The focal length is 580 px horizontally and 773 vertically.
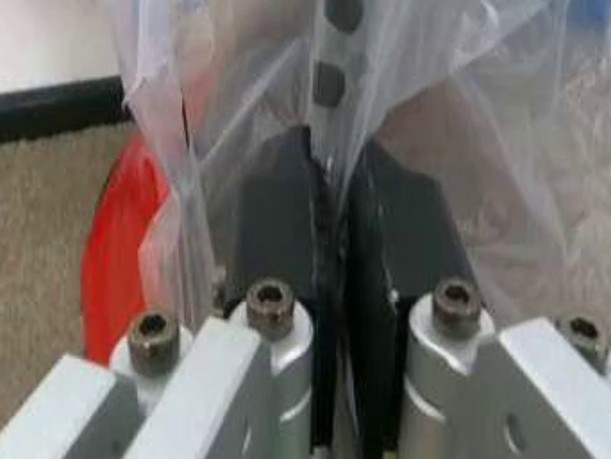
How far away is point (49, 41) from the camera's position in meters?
0.437

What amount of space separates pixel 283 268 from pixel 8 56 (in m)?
0.422

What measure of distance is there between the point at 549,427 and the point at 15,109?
1.645 feet

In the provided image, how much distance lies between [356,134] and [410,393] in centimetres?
4.6

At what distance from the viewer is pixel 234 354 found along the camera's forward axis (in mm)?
76

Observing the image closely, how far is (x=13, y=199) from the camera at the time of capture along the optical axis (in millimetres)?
495

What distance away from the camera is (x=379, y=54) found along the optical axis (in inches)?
4.85

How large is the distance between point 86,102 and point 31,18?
0.096 m

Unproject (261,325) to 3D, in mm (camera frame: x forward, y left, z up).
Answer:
(86, 6, -10)

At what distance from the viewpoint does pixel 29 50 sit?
0.437 m

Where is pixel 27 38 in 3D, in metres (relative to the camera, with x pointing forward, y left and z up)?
(0.427, 0.213, 0.110)

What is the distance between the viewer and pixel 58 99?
0.489 meters

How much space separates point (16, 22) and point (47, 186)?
129mm

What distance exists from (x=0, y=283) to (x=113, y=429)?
0.459 meters

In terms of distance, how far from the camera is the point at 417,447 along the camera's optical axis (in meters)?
0.093

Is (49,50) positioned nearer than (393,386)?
No

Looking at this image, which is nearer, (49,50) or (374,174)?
(374,174)

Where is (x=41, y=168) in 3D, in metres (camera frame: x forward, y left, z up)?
(0.508, 0.237, 0.041)

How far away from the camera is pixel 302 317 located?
0.090 m

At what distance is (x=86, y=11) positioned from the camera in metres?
0.426

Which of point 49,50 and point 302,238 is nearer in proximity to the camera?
point 302,238
